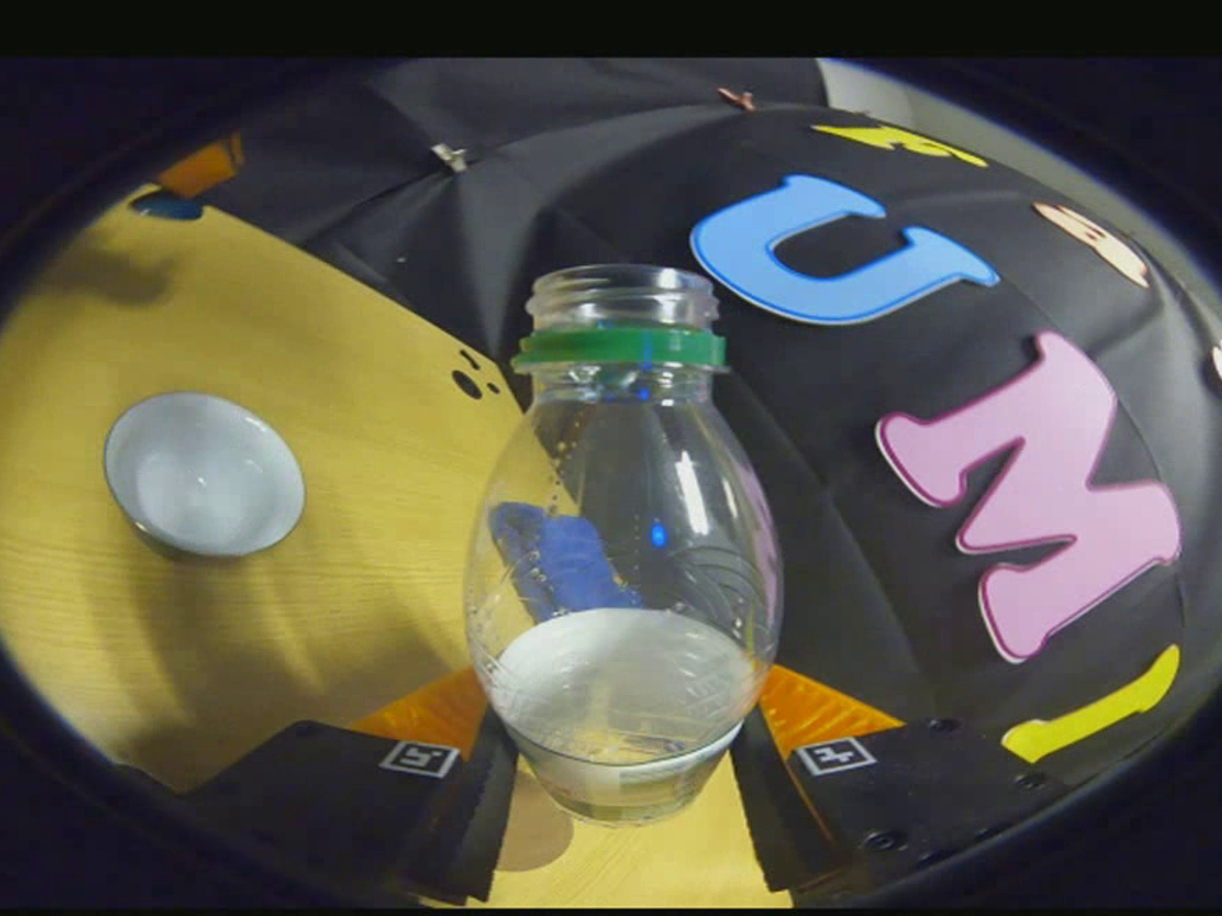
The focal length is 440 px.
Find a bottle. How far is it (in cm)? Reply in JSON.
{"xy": [622, 571], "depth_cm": 7.7}
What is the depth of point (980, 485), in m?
0.369
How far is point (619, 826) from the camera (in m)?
0.110
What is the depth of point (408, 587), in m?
0.226
